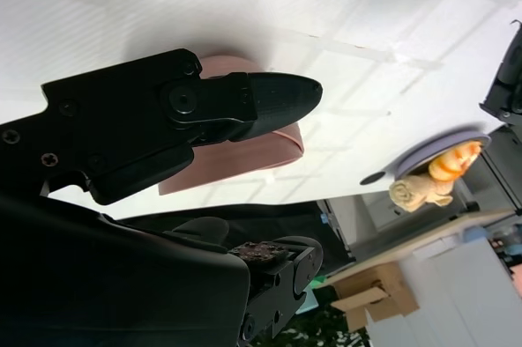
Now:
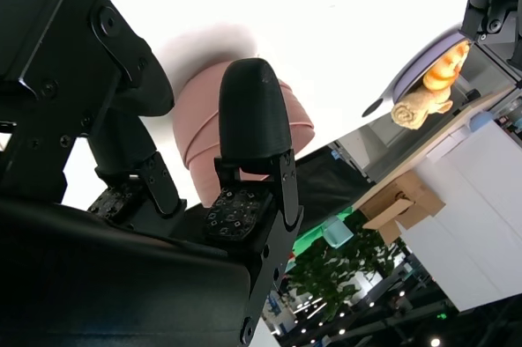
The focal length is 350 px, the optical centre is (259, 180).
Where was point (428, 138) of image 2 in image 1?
[420, 235]
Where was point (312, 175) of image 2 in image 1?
[294, 230]
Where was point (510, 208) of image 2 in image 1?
[484, 332]
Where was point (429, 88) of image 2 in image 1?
[433, 176]
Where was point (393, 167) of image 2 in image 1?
[378, 253]
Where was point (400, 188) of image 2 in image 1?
[379, 277]
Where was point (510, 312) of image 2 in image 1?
out of view
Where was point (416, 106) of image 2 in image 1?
[416, 188]
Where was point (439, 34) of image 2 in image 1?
[455, 127]
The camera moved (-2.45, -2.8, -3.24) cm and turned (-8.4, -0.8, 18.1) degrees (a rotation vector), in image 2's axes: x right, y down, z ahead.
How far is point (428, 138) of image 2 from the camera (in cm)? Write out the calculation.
In image 1: (420, 235)
Lens distortion: small
Corrected for the turn = (420, 235) rotated by (8.4, 0.8, -18.1) degrees = (427, 131)
Shift in y = 131 - 138 = -7 px, too small to triangulate
Depth ≈ 171.4 cm
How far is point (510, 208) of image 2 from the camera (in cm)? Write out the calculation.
In image 1: (484, 332)
Lens distortion: small
Corrected for the turn = (484, 332) rotated by (8.4, 0.8, -18.1) degrees = (510, 202)
Shift in y = 202 - 208 = -6 px, too small to triangulate
Depth ≈ 191.4 cm
